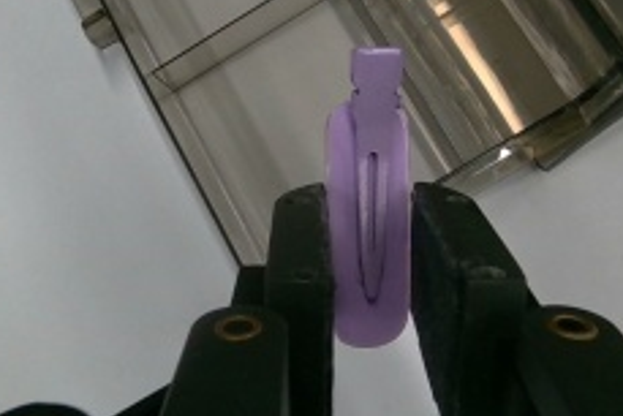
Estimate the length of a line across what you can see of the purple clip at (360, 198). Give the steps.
Real size ~ 1.3 cm
Edges: (327, 198), (409, 198)
Size in the image = 409 - 327 = 82 px
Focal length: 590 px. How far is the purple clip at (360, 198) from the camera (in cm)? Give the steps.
Depth = focal length * real size / size in the image = 590 * 1.3 / 82 = 9.4 cm
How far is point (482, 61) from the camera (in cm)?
18.1
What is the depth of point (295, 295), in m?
0.076
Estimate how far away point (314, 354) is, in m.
0.077
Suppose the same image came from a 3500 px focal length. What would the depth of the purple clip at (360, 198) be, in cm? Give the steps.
Depth = focal length * real size / size in the image = 3500 * 1.3 / 82 = 55.5 cm
